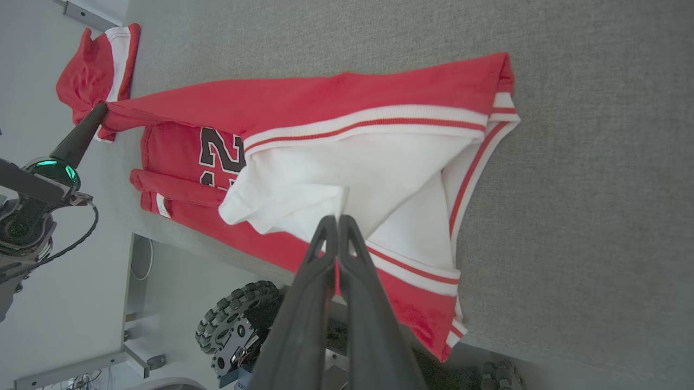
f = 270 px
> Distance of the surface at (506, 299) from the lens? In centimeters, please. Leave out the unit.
15.1
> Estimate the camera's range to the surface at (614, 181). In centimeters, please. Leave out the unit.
12.3
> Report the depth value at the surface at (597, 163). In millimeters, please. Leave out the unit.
126
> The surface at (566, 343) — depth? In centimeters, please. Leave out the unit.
13.8
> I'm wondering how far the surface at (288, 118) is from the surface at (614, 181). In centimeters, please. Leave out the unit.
19.2
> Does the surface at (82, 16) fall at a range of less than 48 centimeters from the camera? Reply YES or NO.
NO
